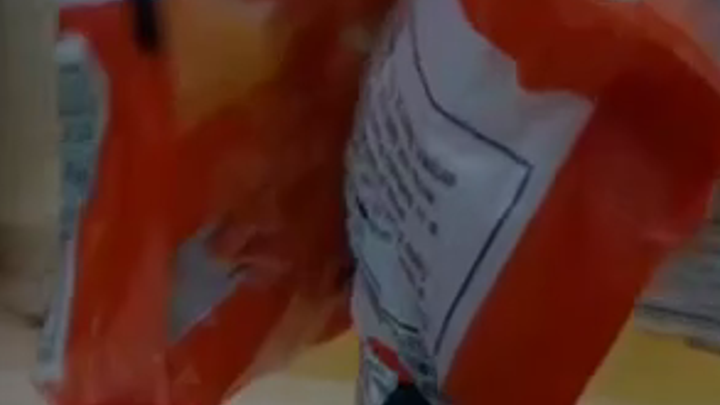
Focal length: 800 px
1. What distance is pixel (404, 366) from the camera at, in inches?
3.7 in
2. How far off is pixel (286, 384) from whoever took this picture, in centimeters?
25.5 cm
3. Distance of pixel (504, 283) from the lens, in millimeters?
81 mm
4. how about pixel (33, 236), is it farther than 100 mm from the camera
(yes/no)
yes
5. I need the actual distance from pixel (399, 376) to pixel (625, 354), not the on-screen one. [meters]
0.186 m
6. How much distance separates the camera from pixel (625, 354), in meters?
0.259 m
